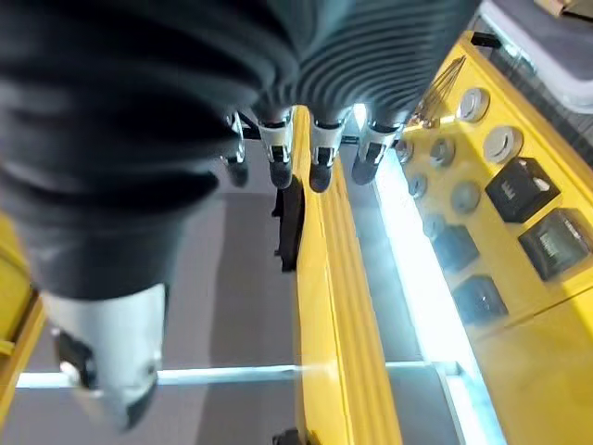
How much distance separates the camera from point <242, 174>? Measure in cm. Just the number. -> 16.5
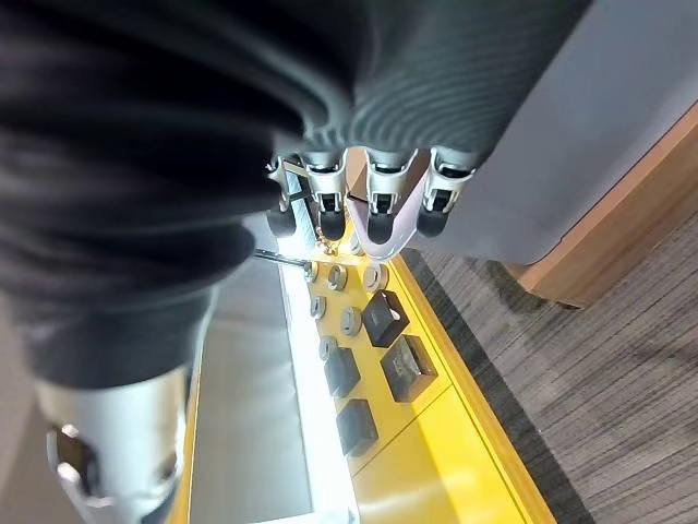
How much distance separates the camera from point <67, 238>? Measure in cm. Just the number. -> 6.2
